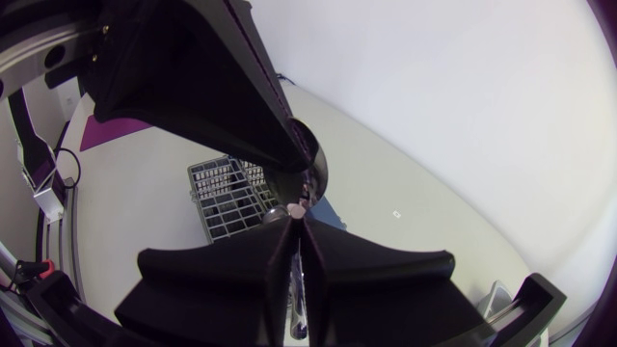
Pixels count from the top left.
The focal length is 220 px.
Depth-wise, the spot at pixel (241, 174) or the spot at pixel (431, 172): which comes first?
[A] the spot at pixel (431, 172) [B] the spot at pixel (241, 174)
[B] the spot at pixel (241, 174)
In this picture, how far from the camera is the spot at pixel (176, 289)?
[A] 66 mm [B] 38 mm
[B] 38 mm
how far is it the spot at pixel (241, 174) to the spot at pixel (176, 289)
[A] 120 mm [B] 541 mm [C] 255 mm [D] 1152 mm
[C] 255 mm
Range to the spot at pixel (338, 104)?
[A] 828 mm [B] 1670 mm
[A] 828 mm
